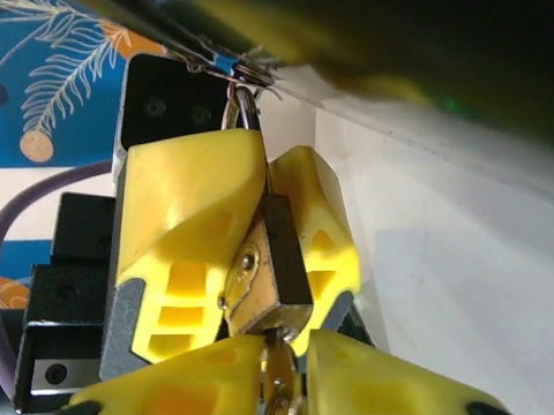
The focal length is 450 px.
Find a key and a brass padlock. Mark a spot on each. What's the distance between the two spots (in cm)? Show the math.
Key: at (282, 391), depth ~ 8.3 cm
Brass padlock: at (272, 271), depth ~ 8.4 cm
Difference in the image plane ~ 2.2 cm
Depth difference = 8.4 - 8.3 = 0.1 cm
Total distance = sqrt(difference in the image plane**2 + depth difference**2) = sqrt(2.2**2 + 0.1**2) = 2.2 cm
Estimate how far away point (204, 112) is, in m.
0.184
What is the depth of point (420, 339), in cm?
31.1
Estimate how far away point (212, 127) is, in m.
0.185
